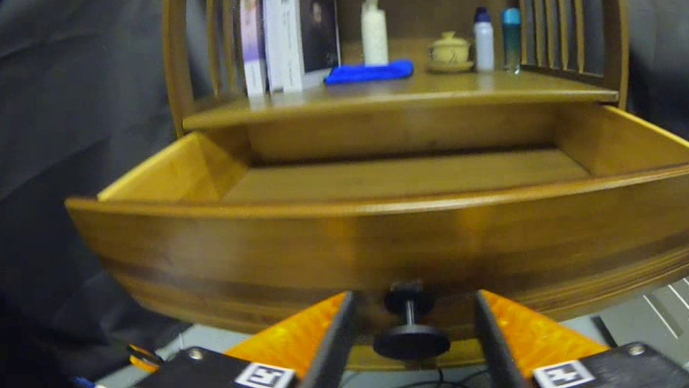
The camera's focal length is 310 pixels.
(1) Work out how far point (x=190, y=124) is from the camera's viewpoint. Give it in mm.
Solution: 345 mm
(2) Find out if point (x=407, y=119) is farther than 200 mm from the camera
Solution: Yes
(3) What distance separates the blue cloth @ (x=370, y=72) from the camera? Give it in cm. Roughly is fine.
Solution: 47 cm
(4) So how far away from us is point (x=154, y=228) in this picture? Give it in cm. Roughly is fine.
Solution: 16 cm
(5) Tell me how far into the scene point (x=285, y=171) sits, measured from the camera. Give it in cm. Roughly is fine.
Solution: 47 cm
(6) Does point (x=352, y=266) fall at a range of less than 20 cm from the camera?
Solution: Yes
